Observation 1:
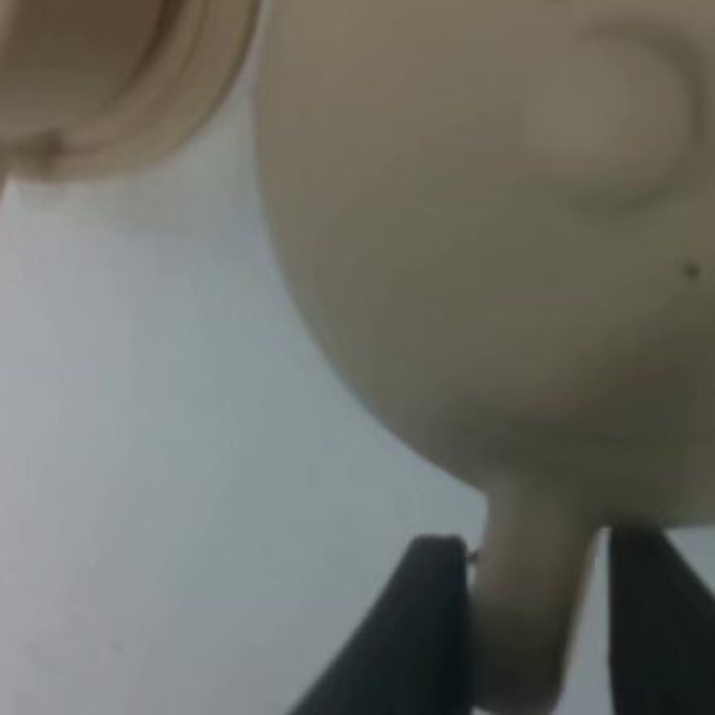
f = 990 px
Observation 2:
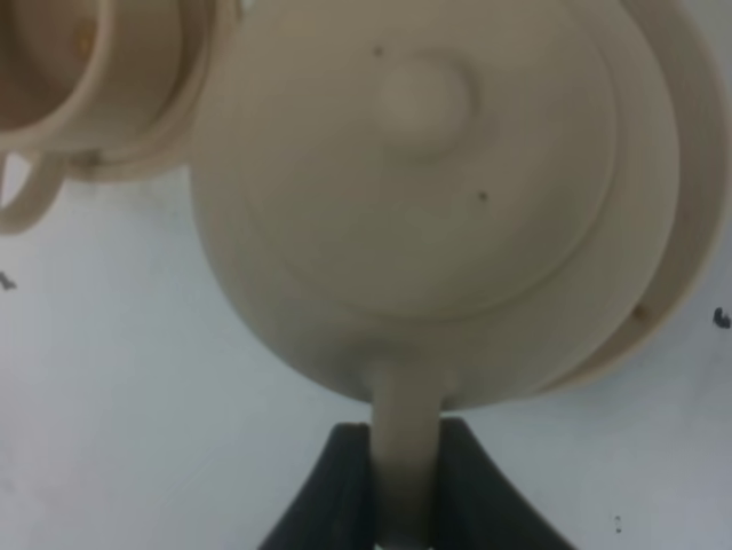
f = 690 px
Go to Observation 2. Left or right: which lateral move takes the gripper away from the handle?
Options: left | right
right
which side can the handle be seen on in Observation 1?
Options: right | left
right
